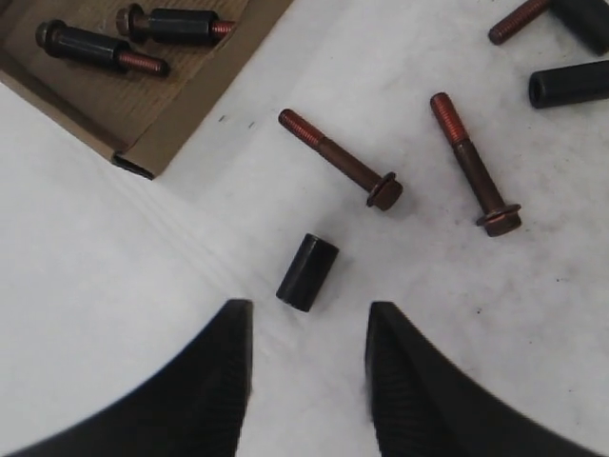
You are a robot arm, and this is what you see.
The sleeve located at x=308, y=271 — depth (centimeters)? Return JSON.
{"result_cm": 21.6}

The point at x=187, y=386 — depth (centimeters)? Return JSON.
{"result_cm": 7.6}

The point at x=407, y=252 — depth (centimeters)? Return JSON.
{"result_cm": 22.5}

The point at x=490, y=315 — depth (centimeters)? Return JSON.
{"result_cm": 21.5}

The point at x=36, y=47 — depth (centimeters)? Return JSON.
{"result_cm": 27.5}

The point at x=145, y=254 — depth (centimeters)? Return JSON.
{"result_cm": 24.6}

